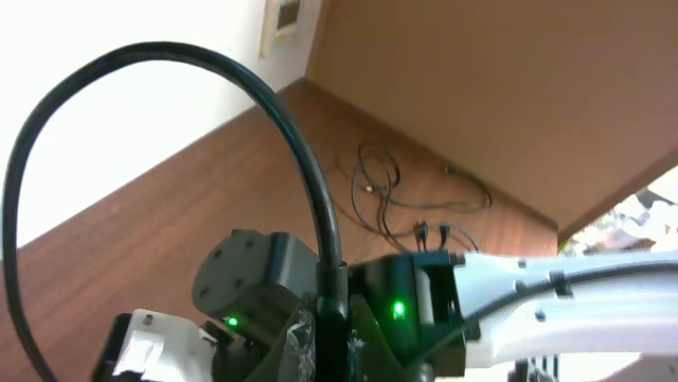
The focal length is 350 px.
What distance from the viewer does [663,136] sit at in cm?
69.3

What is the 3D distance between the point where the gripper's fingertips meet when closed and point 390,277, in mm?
144

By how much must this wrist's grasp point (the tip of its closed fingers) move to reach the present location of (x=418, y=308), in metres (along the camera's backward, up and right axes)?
(-0.119, -0.039, 0.050)

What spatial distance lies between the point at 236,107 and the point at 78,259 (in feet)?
1.452

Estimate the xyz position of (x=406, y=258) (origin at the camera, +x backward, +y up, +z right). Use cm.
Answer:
(-23.9, -4.6, 4.6)

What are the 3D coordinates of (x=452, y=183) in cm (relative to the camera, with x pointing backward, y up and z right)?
(-88.5, 2.2, 29.0)

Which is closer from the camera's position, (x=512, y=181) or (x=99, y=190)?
(x=99, y=190)

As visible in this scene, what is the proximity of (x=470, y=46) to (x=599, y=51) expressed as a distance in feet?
0.807

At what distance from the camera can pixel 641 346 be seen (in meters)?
0.197

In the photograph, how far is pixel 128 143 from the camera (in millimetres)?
569

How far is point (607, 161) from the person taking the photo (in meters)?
0.765

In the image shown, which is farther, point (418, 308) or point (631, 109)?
point (631, 109)

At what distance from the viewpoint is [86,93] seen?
46.0 centimetres

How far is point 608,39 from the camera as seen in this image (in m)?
0.657

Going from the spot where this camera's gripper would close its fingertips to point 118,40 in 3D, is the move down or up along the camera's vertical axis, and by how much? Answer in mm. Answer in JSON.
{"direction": "up", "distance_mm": 235}

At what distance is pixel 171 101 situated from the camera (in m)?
0.604

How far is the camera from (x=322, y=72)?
100.9 cm

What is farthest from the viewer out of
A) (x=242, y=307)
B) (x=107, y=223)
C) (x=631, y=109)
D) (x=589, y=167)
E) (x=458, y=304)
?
(x=589, y=167)

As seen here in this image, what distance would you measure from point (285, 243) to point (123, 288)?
1.370ft

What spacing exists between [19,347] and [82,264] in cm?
11.7

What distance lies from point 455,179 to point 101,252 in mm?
772

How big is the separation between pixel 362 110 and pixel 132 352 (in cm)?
86.9

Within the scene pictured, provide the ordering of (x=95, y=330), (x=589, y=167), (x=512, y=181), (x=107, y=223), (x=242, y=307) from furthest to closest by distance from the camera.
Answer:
1. (x=512, y=181)
2. (x=589, y=167)
3. (x=107, y=223)
4. (x=95, y=330)
5. (x=242, y=307)

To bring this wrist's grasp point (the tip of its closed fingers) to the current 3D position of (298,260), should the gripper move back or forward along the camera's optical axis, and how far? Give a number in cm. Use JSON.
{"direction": "forward", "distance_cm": 10.6}

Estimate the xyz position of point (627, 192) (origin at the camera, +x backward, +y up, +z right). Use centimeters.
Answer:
(-77.2, -0.2, 65.3)

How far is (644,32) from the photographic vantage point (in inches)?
24.75

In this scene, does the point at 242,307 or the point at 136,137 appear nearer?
the point at 242,307
